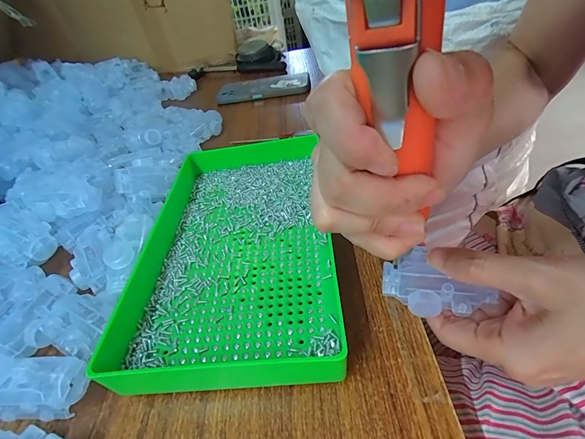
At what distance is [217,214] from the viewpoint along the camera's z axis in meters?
0.309

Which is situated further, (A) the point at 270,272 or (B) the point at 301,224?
(B) the point at 301,224

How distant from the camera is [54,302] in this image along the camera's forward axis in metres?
0.247

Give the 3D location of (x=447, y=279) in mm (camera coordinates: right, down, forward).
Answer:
(100, 39, 205)

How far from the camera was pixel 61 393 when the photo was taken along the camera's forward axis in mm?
188

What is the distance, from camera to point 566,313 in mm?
158

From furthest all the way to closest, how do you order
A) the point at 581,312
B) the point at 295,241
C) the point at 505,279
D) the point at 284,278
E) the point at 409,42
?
the point at 295,241
the point at 284,278
the point at 505,279
the point at 581,312
the point at 409,42

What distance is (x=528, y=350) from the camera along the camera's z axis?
16.3cm

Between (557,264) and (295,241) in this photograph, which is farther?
(295,241)

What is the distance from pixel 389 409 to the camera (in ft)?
0.589

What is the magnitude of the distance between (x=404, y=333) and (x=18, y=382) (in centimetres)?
23.4

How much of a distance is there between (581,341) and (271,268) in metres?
0.186

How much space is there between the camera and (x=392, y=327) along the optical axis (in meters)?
0.215

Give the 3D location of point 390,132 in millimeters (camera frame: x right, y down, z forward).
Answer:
(39, -35, 128)

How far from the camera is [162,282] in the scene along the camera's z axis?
0.255 meters

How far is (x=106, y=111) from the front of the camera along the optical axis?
52.9 centimetres

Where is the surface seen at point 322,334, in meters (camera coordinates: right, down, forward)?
(0.019, 0.074, 0.206)

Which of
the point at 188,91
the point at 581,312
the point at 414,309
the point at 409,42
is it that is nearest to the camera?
the point at 409,42

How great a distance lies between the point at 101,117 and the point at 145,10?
0.270m

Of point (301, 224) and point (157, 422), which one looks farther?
point (301, 224)

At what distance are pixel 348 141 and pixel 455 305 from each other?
13.8 centimetres

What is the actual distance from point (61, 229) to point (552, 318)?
0.383 meters

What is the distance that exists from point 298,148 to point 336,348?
223mm
